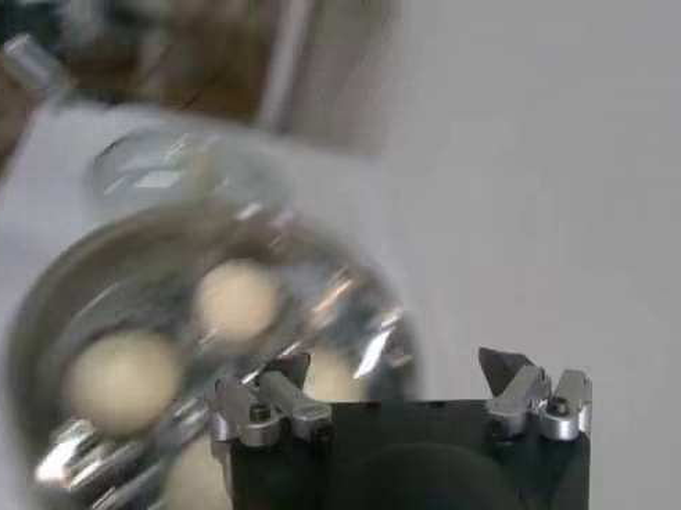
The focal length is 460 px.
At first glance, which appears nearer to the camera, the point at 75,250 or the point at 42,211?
the point at 75,250

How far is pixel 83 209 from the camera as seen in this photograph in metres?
0.67

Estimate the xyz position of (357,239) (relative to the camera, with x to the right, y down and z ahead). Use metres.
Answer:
(0.031, -0.027, 0.792)

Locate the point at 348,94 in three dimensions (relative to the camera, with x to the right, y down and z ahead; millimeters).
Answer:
(21, -362, 1043)

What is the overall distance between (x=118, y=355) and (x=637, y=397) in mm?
421

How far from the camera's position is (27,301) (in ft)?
1.08

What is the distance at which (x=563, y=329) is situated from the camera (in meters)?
0.46

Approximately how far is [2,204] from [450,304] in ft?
2.13

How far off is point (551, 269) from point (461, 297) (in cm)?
19.6

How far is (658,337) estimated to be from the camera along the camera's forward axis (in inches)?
13.90

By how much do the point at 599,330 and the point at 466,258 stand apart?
255 millimetres

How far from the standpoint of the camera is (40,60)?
410 mm

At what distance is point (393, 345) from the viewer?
16.32 inches

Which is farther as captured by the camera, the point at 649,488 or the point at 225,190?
the point at 225,190

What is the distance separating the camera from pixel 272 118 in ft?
3.61

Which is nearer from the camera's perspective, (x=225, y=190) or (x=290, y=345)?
(x=290, y=345)

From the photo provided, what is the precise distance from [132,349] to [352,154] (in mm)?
656

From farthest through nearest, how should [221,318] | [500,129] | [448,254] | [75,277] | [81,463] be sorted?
1. [448,254]
2. [500,129]
3. [221,318]
4. [75,277]
5. [81,463]

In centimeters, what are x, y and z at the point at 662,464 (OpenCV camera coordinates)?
(25.9, 16.9, 33.9)

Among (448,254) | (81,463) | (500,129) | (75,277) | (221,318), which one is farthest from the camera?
(448,254)

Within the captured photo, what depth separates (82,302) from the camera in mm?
404

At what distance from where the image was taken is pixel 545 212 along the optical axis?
0.50 metres
